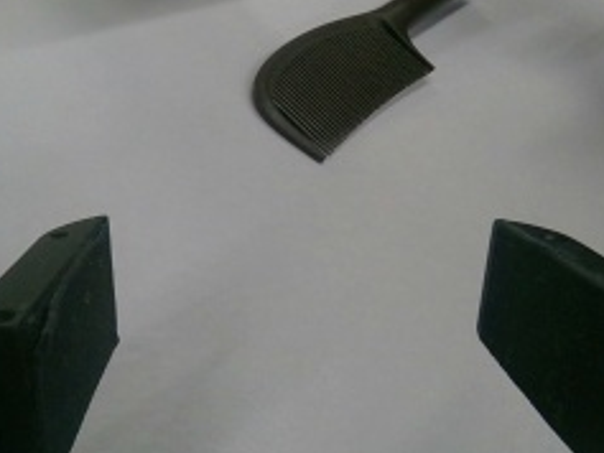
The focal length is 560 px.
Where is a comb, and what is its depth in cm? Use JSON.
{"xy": [352, 62], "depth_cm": 26.6}
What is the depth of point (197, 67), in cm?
23.7
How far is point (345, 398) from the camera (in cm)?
17.1
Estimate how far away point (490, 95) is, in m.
0.300
